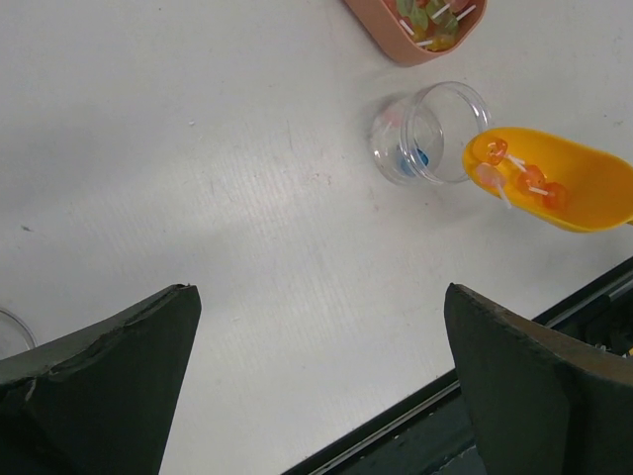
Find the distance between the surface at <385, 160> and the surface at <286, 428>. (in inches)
10

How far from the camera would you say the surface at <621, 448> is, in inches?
2

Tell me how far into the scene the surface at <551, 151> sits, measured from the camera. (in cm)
31

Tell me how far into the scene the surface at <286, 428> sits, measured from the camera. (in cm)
38

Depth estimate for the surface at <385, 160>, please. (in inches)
15

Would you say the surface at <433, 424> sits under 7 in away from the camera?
No

